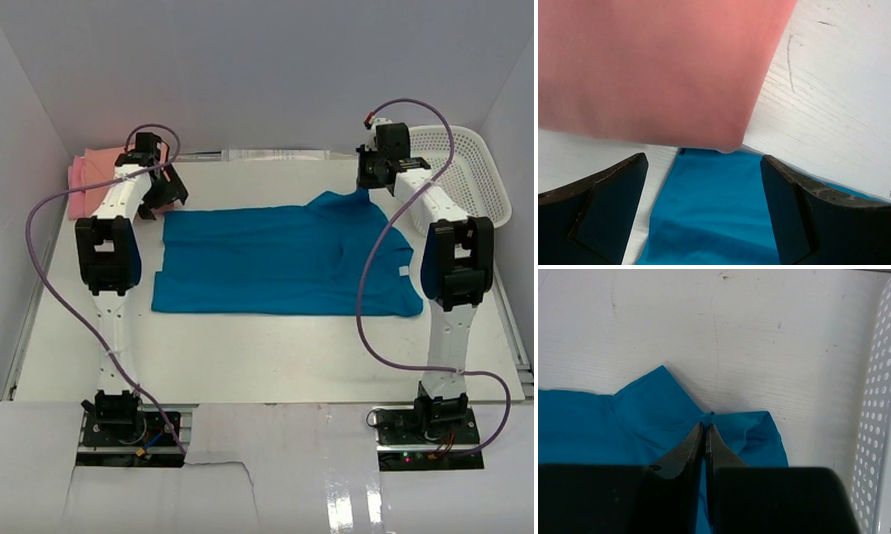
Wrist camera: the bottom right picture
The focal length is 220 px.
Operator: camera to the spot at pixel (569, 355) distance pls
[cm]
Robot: About 25.9 centimetres.
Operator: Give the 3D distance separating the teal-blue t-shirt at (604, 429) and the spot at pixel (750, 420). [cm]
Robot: About 17.2 centimetres.
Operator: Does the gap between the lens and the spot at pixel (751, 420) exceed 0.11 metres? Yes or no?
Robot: Yes.
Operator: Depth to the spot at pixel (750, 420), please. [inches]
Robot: About 9.4 inches.
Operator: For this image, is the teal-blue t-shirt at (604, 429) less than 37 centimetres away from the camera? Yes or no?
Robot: Yes.
